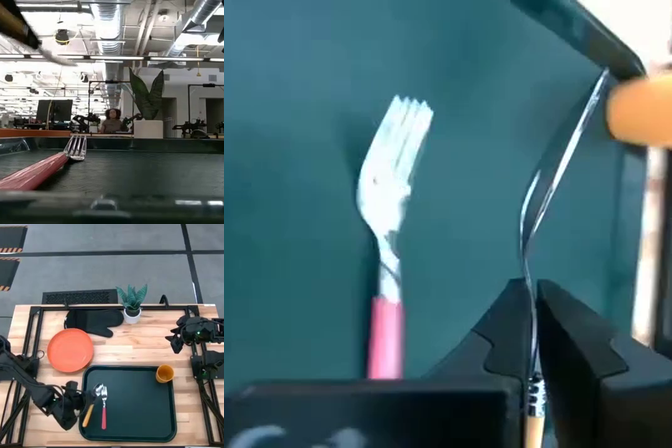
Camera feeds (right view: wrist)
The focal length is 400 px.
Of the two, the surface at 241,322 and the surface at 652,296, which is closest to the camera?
Going with the surface at 241,322.

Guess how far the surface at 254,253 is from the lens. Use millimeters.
I'd estimate 178 mm.

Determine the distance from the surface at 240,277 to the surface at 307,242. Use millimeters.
approx 30 mm

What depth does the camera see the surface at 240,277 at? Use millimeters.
About 175 mm.

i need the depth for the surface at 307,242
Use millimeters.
I'd say 193 mm.

